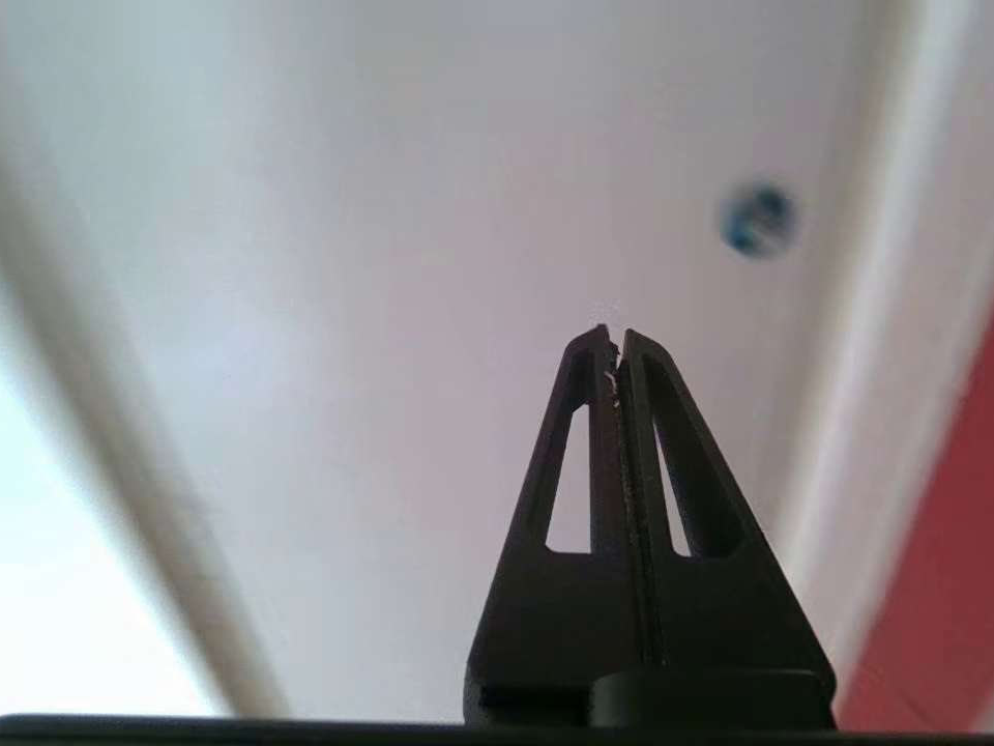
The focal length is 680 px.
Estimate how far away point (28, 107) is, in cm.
37.7
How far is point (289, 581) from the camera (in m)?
0.602
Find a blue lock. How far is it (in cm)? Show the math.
Position in the image: (757, 220)
Endpoints: (755, 259), (762, 182)
Span in pixels = √((762 - 755)² + (259 - 182)²) = 77 px
Real span ≈ 5.5 cm
Distance from the camera = focal length × real span / span in pixels = 680 × 5.5 / 77 = 48.6 cm
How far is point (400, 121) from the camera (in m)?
0.415
